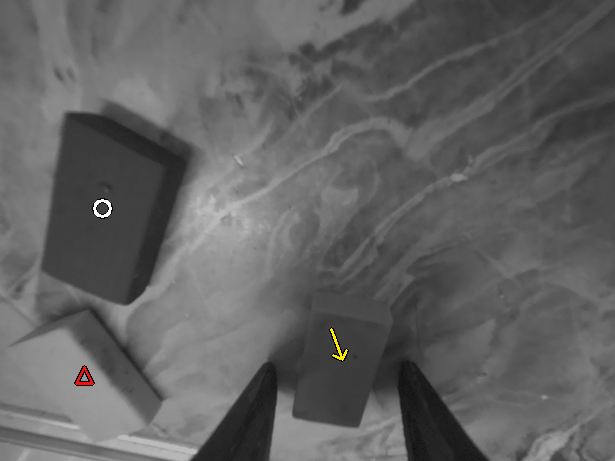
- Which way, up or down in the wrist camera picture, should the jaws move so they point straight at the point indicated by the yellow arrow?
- Up.
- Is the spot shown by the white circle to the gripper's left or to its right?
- Left.
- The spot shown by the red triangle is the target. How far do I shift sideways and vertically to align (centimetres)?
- 8.4 centimetres to the left, then 1.0 centimetres up.
